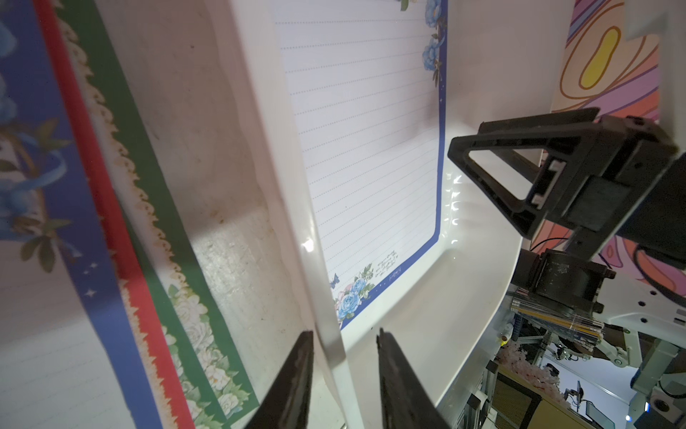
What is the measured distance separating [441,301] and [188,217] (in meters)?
0.251

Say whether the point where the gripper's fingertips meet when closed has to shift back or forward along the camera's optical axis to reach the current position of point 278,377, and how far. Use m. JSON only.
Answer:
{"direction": "back", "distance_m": 0.025}

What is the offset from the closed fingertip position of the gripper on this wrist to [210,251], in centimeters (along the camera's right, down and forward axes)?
(-6.7, -3.1, 2.5)

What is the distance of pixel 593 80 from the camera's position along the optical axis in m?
0.472

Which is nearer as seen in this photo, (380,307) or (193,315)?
(193,315)

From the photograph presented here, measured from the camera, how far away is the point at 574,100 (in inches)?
19.82

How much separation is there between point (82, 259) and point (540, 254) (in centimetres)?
54.0

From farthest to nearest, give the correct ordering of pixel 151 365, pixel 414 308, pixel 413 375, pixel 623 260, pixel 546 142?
pixel 623 260
pixel 414 308
pixel 546 142
pixel 151 365
pixel 413 375

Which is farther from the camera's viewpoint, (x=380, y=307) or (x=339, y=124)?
(x=380, y=307)

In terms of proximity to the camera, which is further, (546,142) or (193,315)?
(546,142)

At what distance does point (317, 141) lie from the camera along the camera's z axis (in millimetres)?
141

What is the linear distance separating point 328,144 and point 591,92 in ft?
2.080

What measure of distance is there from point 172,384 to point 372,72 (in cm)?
19.8

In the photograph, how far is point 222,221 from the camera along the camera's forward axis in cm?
12.0

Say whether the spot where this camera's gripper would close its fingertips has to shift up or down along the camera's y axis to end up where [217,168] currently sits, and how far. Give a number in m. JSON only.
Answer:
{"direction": "up", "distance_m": 0.069}

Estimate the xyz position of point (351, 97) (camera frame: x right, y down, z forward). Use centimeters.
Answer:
(0.5, -6.6, 14.7)

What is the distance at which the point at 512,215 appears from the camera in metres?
0.169

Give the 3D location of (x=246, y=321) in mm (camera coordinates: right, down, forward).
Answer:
(-59, 63, 144)

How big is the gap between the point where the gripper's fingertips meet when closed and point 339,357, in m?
0.008

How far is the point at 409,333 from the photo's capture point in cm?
23.9

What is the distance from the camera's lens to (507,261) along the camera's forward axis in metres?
0.258

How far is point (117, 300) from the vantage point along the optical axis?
99 mm

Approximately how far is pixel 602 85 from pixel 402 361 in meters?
0.680

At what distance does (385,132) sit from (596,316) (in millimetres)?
398

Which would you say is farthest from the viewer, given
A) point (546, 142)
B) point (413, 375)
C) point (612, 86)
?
point (612, 86)

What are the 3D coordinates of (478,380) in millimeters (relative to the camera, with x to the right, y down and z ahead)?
(390, 461, 694)

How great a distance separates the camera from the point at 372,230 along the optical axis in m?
0.195
